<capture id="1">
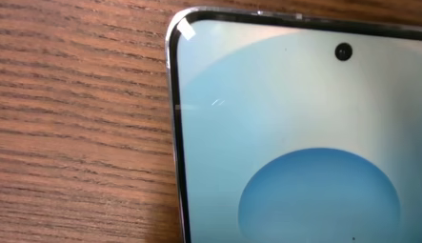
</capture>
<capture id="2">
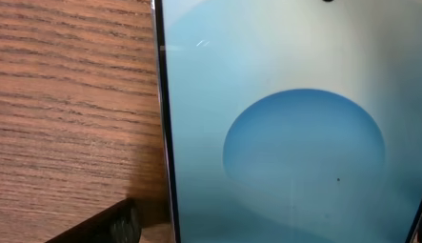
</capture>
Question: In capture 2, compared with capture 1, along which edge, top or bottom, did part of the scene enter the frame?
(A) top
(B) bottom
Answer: (B)

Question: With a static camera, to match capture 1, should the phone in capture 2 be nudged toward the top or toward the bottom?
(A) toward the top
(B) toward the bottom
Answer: (B)

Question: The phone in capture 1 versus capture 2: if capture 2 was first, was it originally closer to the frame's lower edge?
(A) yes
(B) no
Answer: (B)

